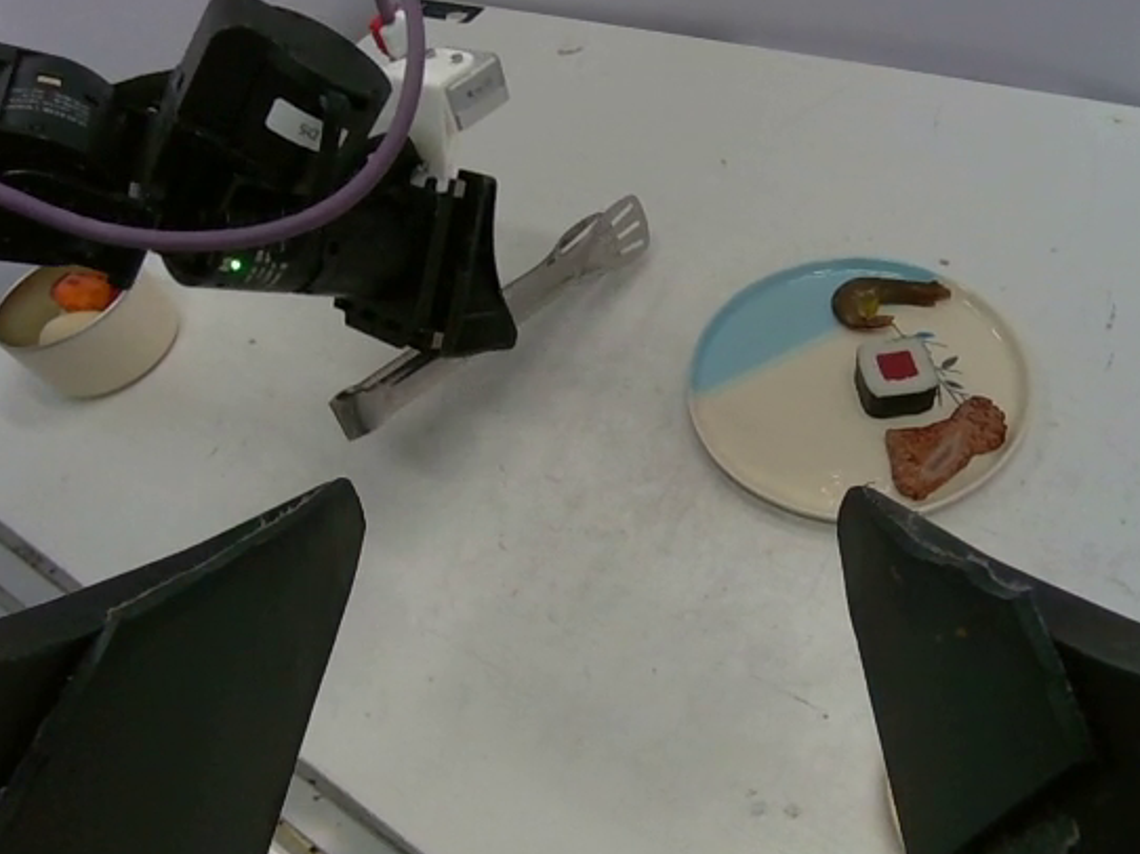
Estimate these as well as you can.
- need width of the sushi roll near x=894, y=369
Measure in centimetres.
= 4.6
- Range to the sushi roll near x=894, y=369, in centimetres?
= 48.8
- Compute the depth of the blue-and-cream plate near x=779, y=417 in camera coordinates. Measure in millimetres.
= 514
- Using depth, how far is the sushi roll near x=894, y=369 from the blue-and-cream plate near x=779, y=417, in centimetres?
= 7.5
